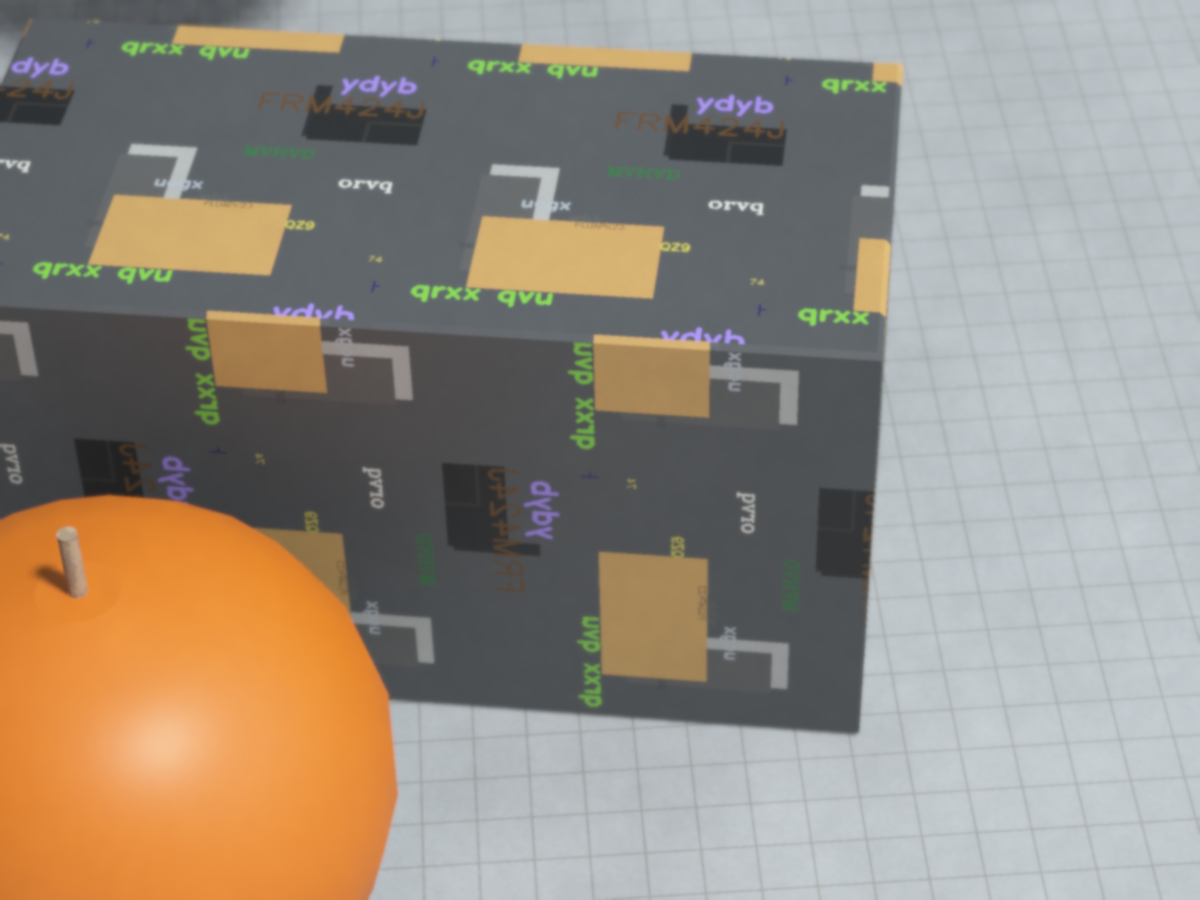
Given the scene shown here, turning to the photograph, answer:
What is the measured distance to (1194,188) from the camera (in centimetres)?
54.3

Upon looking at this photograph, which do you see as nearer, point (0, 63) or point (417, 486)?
point (417, 486)

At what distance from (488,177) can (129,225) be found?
0.168 feet

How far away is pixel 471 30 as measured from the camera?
58.4cm

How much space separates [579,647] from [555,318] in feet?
0.199

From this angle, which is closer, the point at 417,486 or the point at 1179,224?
the point at 417,486

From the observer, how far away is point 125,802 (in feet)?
1.187

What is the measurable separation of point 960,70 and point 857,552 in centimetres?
17.7

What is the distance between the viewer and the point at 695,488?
41.6 centimetres

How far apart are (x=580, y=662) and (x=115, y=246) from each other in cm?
9.2

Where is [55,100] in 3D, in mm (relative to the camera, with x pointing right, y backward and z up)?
(-81, -441, 52)

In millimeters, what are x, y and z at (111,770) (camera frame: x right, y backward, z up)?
(-59, -362, -39)

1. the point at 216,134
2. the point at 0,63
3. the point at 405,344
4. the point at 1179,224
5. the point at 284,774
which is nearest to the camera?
the point at 284,774

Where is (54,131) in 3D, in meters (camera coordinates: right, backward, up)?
(-0.080, -0.436, 0.047)

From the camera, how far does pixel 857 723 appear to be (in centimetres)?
44.5

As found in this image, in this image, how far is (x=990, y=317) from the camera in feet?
1.699

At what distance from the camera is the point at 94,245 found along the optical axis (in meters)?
0.416

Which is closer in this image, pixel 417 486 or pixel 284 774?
pixel 284 774

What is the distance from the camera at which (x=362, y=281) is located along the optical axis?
0.409 metres

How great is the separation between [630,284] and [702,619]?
0.181 feet

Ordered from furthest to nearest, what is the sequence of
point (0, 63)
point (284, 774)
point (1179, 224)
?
point (0, 63) > point (1179, 224) > point (284, 774)

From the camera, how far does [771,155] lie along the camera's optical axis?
0.428 meters

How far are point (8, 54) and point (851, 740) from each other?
0.777ft
